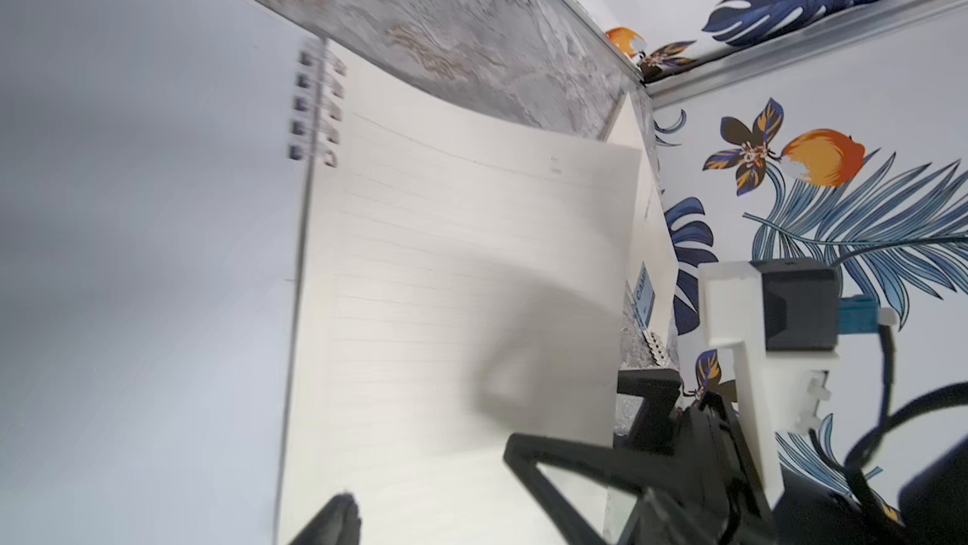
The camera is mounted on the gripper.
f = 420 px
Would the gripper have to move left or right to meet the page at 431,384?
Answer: left
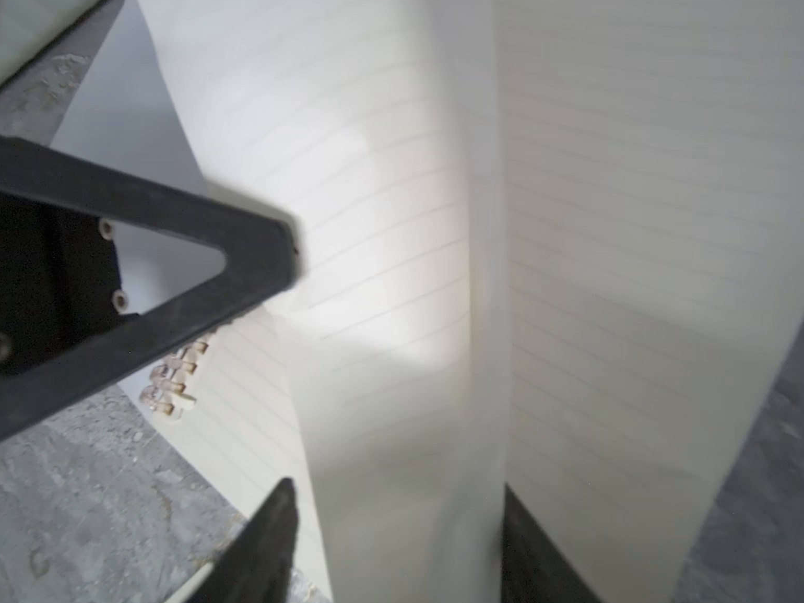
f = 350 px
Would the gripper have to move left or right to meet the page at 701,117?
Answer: right
